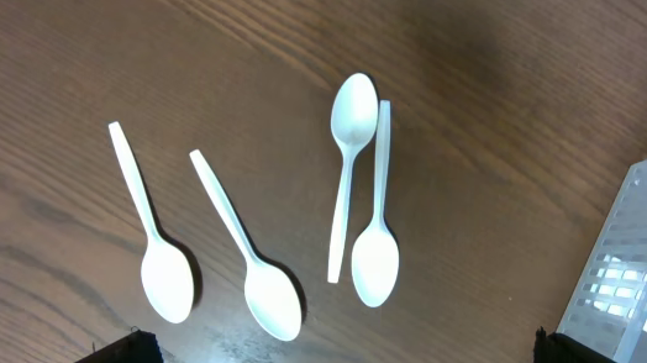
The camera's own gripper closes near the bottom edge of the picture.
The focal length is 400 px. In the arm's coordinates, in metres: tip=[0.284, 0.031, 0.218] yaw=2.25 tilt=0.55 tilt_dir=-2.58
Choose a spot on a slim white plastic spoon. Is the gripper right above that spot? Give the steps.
Slim white plastic spoon: pixel (374, 251)
Spot straight below the gripper: (320, 281)
Error right in the image: about 0.041 m
Error up in the image: about 0.024 m
Image right, in the arm's axes = (cos(yaw), sin(yaw)) = (cos(2.25), sin(2.25)) = (-0.628, 0.778)
Image up, in the arm's axes = (-sin(yaw), cos(yaw)) = (-0.778, -0.628)
Move = error right * image right + error up * image up = 0.041 * (-0.628, 0.778) + 0.024 * (-0.778, -0.628) = (-0.044, 0.017) m
New position = tip + move = (0.284, 0.031) + (-0.044, 0.017) = (0.240, 0.048) m
Distance to move = sqrt((-0.044)^2 + 0.017^2) = 0.047 m
Lined up (within 0.02 m)? 0.047 >= 0.02, so no
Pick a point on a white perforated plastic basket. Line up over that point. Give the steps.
White perforated plastic basket: pixel (621, 317)
Spot straight below the gripper: (320, 281)
Error right in the image: about 0.201 m
Error up in the image: about -0.018 m
Image right, in the arm's axes = (cos(yaw), sin(yaw)) = (cos(2.25), sin(2.25)) = (-0.628, 0.778)
Image up, in the arm's axes = (-sin(yaw), cos(yaw)) = (-0.778, -0.628)
Move = error right * image right + error up * image up = 0.201 * (-0.628, 0.778) + (-0.018) * (-0.778, -0.628) = (-0.112, 0.168) m
New position = tip + move = (0.284, 0.031) + (-0.112, 0.168) = (0.172, 0.199) m
Distance to move = sqrt((-0.112)^2 + 0.168^2) = 0.202 m
Already lined up (within 0.02 m)? 0.202 >= 0.02, so no
